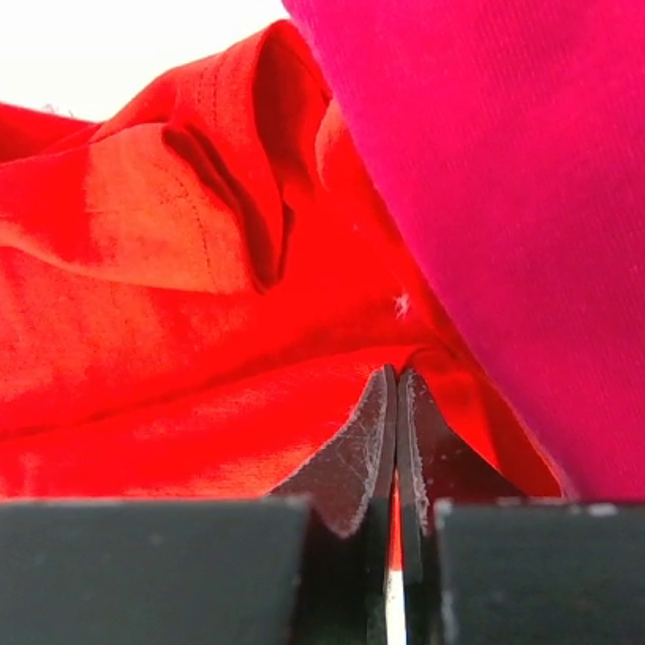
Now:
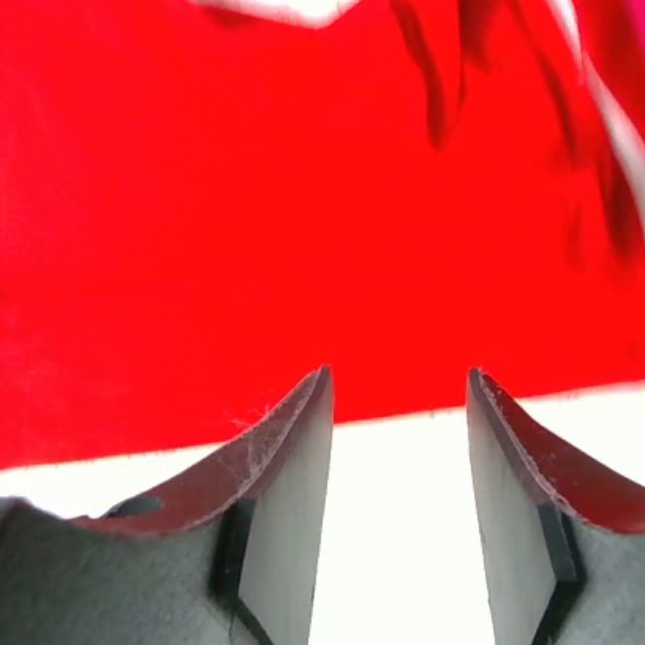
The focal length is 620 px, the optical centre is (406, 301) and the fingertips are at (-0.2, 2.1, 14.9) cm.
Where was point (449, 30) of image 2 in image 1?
[252, 148]
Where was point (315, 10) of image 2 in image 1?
[90, 113]
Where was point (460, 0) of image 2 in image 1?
[259, 106]
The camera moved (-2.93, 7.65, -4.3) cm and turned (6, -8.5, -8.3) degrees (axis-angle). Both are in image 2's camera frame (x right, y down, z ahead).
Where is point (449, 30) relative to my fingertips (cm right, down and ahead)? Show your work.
Match in image 1: (252, 148)
Lens distortion: small
Corrected for the turn = (252, 148) rotated by (-6, 8.5, 8.3) degrees = (367, 205)
Shift in y = 205 − 30 = 175 px
Pixels from centre = 205 − 301 = -96 px
Depth = (focal length × move down − pixels from centre × move ahead) / shift = (620 × 7.65 − (-96) × (-4.3)) / 175 = (4743 − 412.8) / 175 = 4330.2 / 175 = 24.7 cm
Right of the camera = (x − centre x) × depth / focal length = (449 − 406) × 24.7 / 620 = 1.7 cm
Down from the camera = (y − centre y) × depth / focal length = (30 − 301) × 24.7 / 620 = -10.8 cm
Offset = (right, down, depth) − fingertips = (1.7, -10.8, 24.7) − (-0.2, 2.1, 14.9) = (1.9, -12.9, 9.8) cm
Is that point where the fingertips would close? no
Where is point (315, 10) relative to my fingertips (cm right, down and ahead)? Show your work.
Match in image 1: (90, 113)
Lens distortion: small
Corrected for the turn = (90, 113) rotated by (-6, 8.5, 8.3) degrees = (228, 157)
Shift in y = 157 − 10 = 147 px
Pixels from centre = 157 − 301 = -144 px
Depth = (focal length × move down − pixels from centre × move ahead) / shift = (620 × 7.65 − (-144) × (-4.3)) / 147 = (4743 − 619.2) / 147 = 4123.8 / 147 = 28.1 cm
Right of the camera ≈ -4.2 cm
Down from the camera ≈ -13.3 cm
Offset = (right, down, depth) − fingertips = (-4.2, -13.3, 28.1) − (-0.2, 2.1, 14.9) = (-4.0, -15.4, 13.2) cm
Is that point where the fingertips would close? no
